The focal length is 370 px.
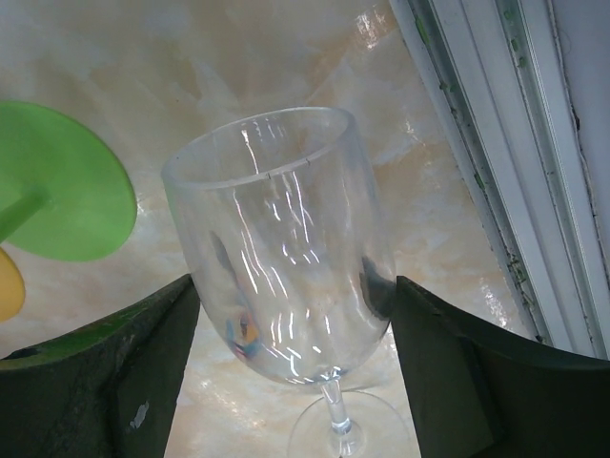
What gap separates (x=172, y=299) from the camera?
118 millimetres

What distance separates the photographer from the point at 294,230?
4.33 inches

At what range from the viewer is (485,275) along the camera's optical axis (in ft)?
0.594

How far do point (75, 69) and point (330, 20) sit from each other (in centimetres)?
9.2

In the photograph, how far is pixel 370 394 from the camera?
0.771 ft

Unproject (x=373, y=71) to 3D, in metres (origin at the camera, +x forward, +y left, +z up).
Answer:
(0.132, -0.024, 0.057)

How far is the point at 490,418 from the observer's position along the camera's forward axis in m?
0.072

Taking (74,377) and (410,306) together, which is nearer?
(74,377)

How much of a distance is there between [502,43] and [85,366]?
7.70 inches

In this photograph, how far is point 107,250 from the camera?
0.574 ft

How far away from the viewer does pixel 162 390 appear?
0.355 feet

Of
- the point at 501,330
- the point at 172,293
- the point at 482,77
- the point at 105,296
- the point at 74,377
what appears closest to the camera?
the point at 74,377

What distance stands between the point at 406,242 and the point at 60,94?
15.2 centimetres

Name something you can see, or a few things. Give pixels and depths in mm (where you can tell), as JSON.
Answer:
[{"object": "marbled table", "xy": [285, 56], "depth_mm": 130}, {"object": "wine glass", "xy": [276, 248]}]

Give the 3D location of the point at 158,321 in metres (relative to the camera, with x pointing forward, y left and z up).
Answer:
(0.106, 0.042, -0.025)

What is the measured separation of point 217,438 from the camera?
0.266m

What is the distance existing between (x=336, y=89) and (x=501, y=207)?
0.335 feet

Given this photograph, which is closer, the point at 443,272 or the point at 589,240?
the point at 443,272
